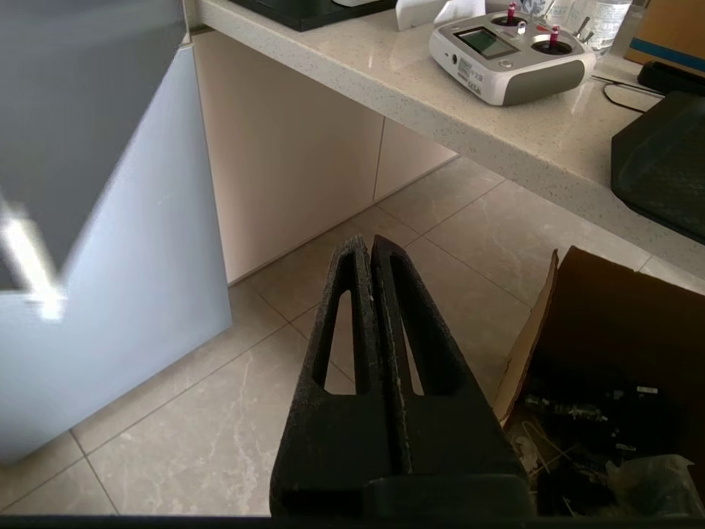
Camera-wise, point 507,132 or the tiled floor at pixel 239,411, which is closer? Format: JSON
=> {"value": "point 507,132"}
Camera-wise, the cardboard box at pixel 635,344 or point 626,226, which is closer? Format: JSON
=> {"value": "point 626,226"}
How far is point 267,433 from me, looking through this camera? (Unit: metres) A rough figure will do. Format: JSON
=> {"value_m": 1.18}
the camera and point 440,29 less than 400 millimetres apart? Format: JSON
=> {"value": false}
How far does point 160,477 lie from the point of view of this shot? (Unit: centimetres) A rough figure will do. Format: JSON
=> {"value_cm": 109}
